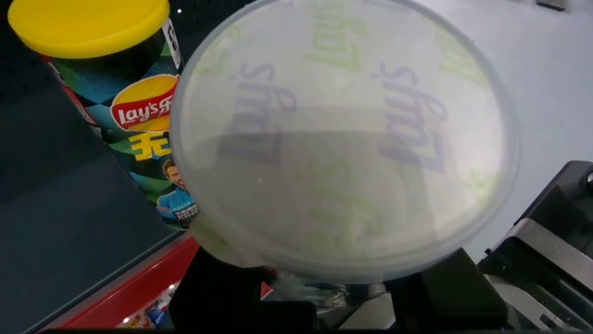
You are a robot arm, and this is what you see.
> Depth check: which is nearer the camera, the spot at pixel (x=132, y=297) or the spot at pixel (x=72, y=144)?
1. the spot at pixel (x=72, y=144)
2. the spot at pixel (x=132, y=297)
2. the spot at pixel (x=132, y=297)
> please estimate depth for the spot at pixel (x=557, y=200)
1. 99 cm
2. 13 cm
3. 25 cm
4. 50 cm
4. 50 cm
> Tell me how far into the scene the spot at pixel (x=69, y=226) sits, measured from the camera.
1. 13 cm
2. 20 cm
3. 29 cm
3. 29 cm
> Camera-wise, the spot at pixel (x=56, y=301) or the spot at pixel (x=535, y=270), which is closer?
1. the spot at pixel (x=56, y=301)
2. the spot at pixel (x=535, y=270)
1. the spot at pixel (x=56, y=301)
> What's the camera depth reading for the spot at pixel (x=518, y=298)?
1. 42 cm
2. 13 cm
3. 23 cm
1. 42 cm
